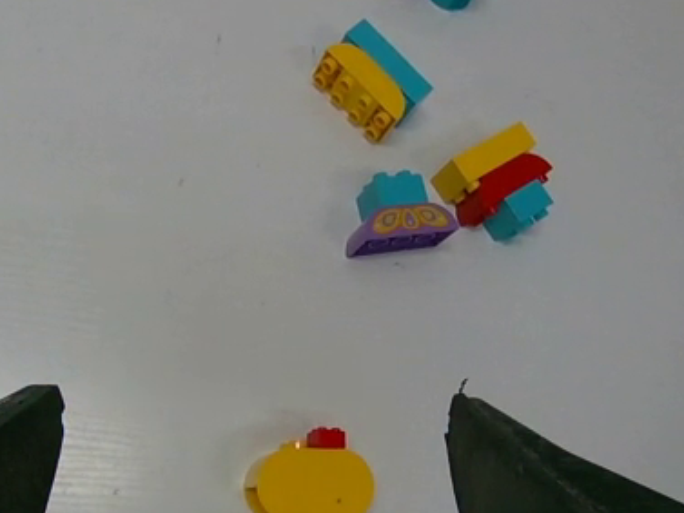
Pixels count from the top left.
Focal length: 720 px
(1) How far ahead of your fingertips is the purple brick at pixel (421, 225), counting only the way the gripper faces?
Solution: 9.2 inches.
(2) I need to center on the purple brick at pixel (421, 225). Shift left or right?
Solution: Right.
